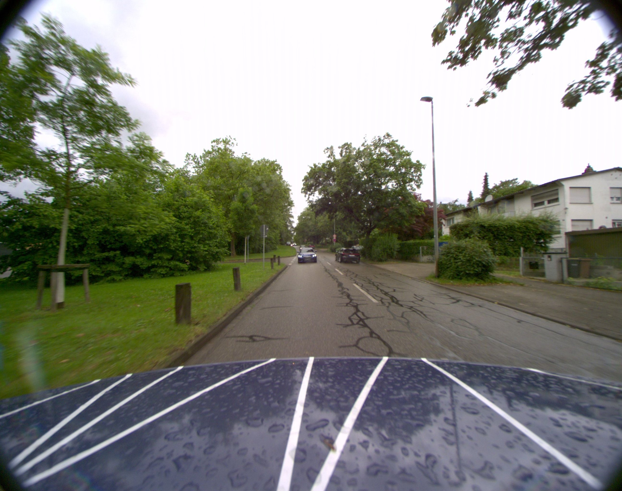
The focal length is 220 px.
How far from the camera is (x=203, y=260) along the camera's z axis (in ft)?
44.2

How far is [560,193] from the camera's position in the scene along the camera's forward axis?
56.0ft

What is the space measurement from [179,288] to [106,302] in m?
2.48

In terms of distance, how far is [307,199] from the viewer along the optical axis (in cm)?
2200

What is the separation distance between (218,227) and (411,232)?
19.2 m

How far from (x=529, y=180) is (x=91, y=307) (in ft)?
245

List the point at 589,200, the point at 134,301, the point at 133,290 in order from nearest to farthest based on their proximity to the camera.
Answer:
the point at 134,301 < the point at 133,290 < the point at 589,200

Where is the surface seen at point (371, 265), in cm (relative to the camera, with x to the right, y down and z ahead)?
(511, 154, 1882)

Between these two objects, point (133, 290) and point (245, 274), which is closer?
point (133, 290)

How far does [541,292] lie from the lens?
25.6ft

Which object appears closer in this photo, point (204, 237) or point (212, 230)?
point (204, 237)

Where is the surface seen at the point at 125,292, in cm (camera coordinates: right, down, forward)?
(-682, 163, 799)

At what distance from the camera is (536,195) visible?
61.8ft

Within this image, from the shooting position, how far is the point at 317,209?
26505mm

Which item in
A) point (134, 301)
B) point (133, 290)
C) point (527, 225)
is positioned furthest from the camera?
point (527, 225)

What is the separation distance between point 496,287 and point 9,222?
2054 cm

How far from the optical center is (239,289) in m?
7.09

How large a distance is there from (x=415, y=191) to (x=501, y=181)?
5129cm

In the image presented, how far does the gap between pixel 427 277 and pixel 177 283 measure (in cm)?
1292

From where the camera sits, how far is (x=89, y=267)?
393 inches

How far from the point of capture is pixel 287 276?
12.8m

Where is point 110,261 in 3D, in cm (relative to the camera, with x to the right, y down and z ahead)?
(-981, 67, 1065)

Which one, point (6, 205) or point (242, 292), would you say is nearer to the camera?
point (242, 292)
